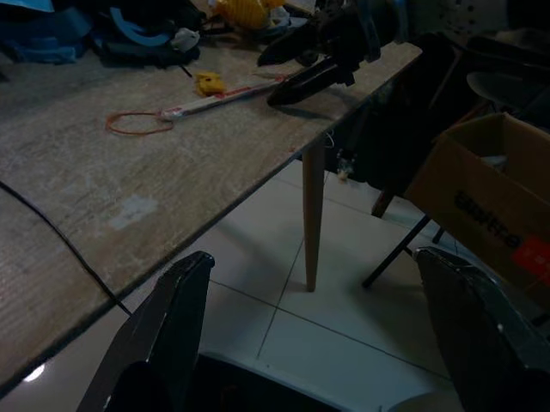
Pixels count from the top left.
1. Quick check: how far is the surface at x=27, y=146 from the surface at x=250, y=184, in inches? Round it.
approx 6 inches
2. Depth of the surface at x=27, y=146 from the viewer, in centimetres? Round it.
Depth: 22 centimetres.
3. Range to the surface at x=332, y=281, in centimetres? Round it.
Roughly 107 centimetres.
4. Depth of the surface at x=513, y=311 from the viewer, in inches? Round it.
The camera is 3 inches from the surface at x=513, y=311.
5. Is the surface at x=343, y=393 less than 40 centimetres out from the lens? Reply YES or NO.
NO
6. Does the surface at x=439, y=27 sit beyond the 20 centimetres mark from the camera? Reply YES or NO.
YES
